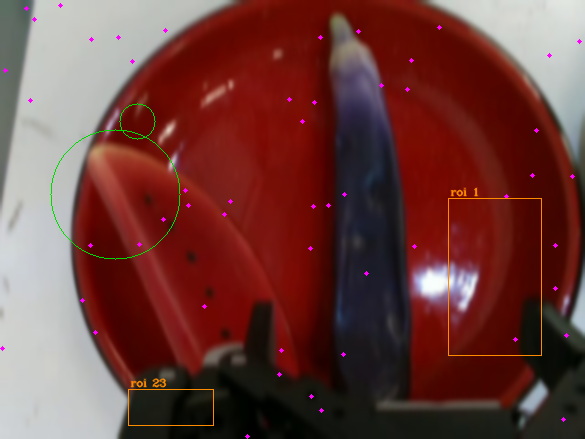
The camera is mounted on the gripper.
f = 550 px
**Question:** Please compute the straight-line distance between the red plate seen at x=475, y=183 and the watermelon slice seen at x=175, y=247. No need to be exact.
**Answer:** It's about 155 millimeters.

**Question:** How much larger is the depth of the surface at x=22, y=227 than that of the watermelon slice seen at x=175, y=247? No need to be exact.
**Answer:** The gap is 82 millimeters.

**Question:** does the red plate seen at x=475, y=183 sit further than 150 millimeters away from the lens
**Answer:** Yes

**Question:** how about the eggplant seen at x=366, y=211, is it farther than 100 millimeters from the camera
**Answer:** Yes

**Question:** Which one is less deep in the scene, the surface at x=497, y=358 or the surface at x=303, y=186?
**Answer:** The surface at x=497, y=358 is nearer.

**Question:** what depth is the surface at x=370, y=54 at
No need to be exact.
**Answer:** I'd estimate 279 millimeters.

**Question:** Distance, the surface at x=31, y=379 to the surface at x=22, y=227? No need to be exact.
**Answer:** Around 85 millimeters.

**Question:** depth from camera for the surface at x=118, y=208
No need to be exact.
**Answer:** That's 233 millimeters.

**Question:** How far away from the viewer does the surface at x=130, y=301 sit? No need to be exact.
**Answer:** 286 millimeters.

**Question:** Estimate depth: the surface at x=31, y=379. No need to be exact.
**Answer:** Its depth is about 300 millimeters.

